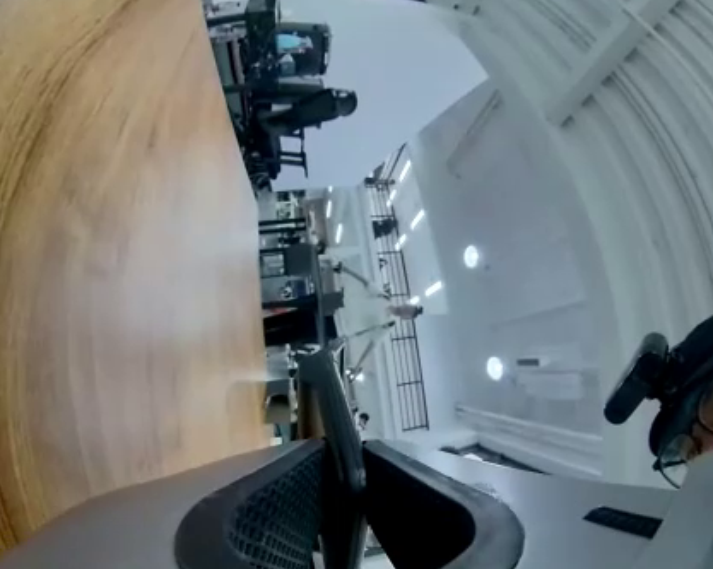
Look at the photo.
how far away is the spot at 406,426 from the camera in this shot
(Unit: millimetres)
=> 6122 millimetres
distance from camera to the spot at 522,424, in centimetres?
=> 443.6 centimetres
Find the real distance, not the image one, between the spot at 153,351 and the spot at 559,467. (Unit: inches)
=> 226.8 inches
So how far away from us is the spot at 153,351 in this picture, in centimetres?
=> 21.7 centimetres
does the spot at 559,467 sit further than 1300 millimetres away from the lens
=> yes
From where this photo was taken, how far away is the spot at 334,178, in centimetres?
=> 568.4 centimetres
